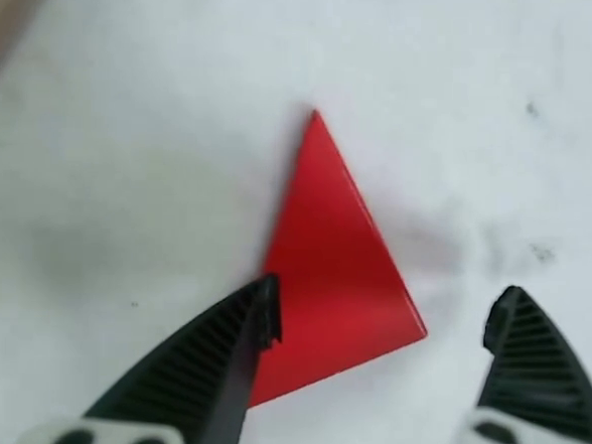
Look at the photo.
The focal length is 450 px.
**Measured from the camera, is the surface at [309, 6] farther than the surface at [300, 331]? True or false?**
false

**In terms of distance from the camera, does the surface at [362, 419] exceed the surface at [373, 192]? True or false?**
true

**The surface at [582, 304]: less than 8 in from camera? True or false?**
true

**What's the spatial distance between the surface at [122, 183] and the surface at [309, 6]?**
2.5 in

